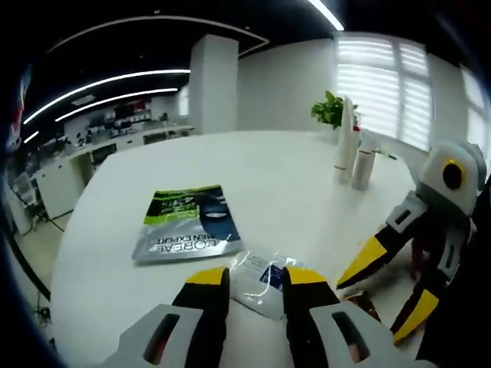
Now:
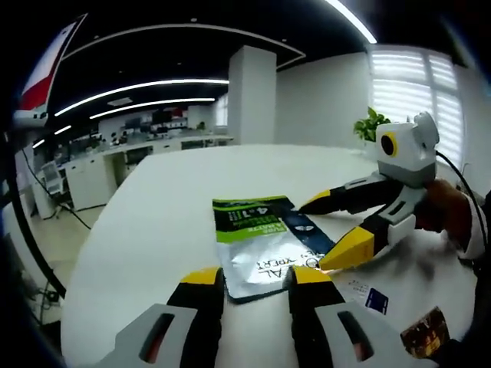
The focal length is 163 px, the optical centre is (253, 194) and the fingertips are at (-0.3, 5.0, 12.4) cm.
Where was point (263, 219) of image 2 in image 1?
[184, 207]
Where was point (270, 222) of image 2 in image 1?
[187, 209]
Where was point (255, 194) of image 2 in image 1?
[194, 183]
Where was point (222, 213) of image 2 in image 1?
[157, 202]
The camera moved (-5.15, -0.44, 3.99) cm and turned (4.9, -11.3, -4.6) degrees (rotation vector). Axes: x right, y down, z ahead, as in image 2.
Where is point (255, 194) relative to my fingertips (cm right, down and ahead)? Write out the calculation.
In image 1: (194, 183)
Lens distortion: too large to triangulate
Depth ≈ 27.3 cm
Right of the camera = (x - centre x) · depth / focal length = (255 - 253) · 27.3 / 163 = 0.3 cm
Down from the camera = (y - centre y) · depth / focal length = (194 - 194) · 27.3 / 163 = 0.0 cm
Offset = (right, down, depth) - fingertips = (0.3, 0.0, 27.3) - (-0.3, 5.0, 12.4) = (0.6, -5.0, 14.9) cm
Between the fingers? no
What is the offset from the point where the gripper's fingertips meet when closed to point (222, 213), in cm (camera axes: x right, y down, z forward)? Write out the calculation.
In image 1: (157, 202)
Lens distortion: too large to triangulate
Depth ≈ 20.6 cm
Right of the camera = (x - centre x) · depth / focal length = (222 - 253) · 20.6 / 163 = -3.9 cm
Down from the camera = (y - centre y) · depth / focal length = (213 - 194) · 20.6 / 163 = 2.4 cm
Offset = (right, down, depth) - fingertips = (-3.9, 2.4, 20.6) - (-0.3, 5.0, 12.4) = (-3.6, -2.6, 8.2) cm
Between the fingers? no
